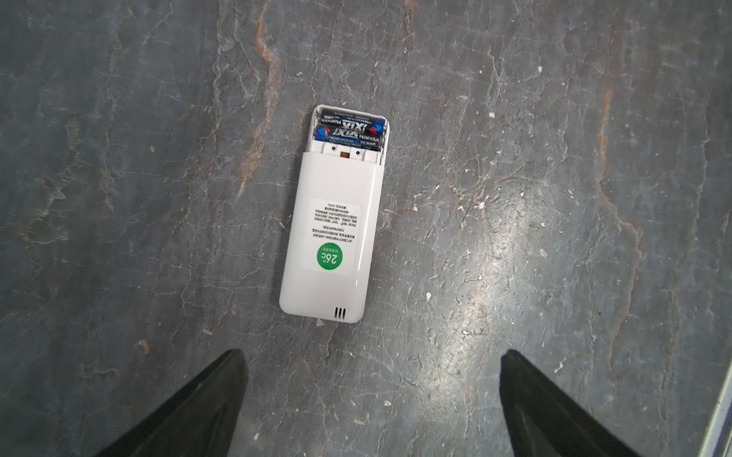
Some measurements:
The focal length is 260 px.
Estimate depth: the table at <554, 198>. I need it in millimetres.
188 millimetres
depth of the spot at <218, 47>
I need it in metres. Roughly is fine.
0.18 metres
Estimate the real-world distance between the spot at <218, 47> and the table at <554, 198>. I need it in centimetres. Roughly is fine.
26 centimetres
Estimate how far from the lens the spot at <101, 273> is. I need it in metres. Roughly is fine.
0.17 metres
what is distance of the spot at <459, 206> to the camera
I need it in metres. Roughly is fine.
0.18 metres
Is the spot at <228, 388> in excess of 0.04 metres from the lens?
yes
